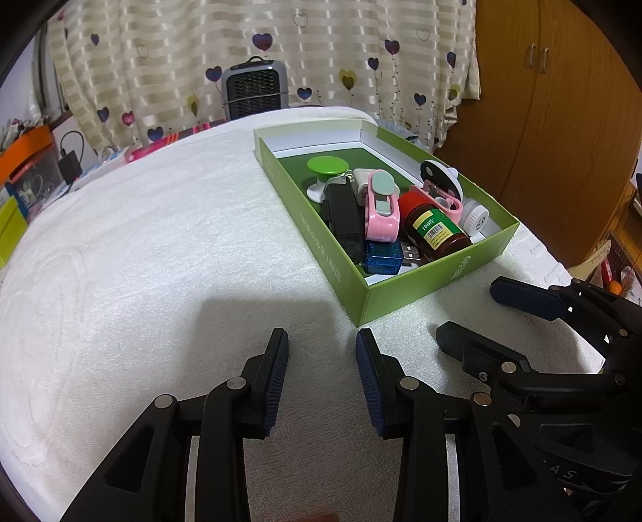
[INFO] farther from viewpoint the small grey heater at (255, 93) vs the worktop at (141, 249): the small grey heater
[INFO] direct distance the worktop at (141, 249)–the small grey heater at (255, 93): 0.338 m
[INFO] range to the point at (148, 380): 0.104 m
